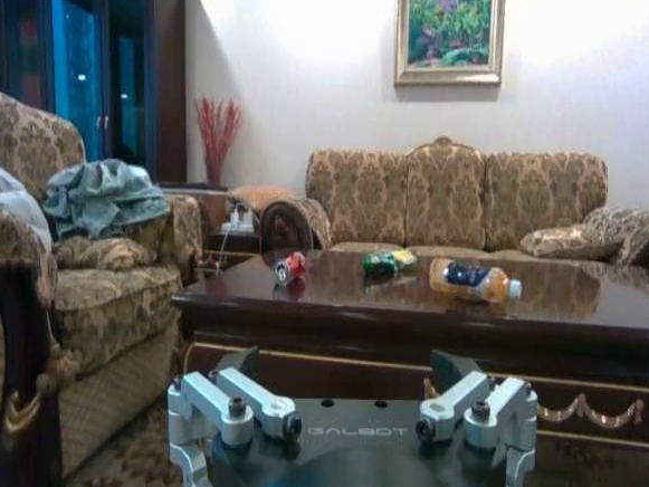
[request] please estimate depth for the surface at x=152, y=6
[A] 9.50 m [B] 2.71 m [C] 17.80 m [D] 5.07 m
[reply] B
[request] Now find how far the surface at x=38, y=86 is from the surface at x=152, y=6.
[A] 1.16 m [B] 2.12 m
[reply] A
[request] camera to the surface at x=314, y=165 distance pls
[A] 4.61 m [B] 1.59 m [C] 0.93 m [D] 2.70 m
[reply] D
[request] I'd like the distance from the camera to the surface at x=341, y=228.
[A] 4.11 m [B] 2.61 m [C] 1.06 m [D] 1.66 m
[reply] B
